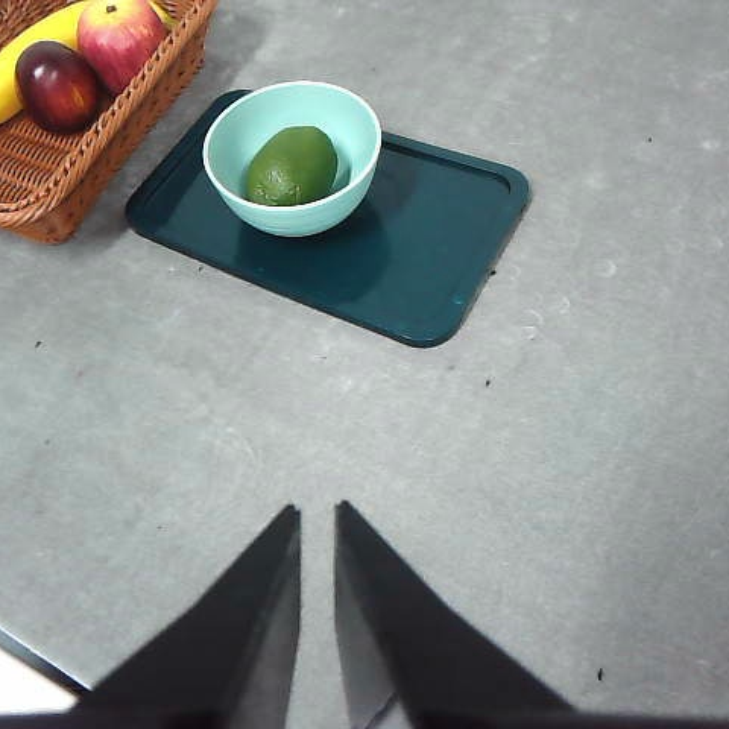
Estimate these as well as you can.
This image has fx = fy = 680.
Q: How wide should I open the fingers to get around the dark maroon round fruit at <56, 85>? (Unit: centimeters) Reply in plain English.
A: To grasp the dark maroon round fruit at <56, 85>, the gripper must open about 5.9 cm.
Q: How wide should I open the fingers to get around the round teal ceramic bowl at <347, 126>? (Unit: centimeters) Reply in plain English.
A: To grasp the round teal ceramic bowl at <347, 126>, the gripper must open about 11.7 cm.
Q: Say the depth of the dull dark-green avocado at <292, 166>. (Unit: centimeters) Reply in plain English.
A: The distance between the lens and the dull dark-green avocado at <292, 166> is 45.9 cm.
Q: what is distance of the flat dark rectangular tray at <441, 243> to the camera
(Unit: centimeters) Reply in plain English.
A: The distance from the camera to the flat dark rectangular tray at <441, 243> is 47.3 cm.
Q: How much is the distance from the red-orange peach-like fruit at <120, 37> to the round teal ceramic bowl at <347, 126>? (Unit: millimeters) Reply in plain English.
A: As the crow flies, the red-orange peach-like fruit at <120, 37> to the round teal ceramic bowl at <347, 126> is 192 mm.
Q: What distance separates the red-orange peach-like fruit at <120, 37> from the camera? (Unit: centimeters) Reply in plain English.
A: Relative to the camera, the red-orange peach-like fruit at <120, 37> sits at a depth of 52.3 cm.
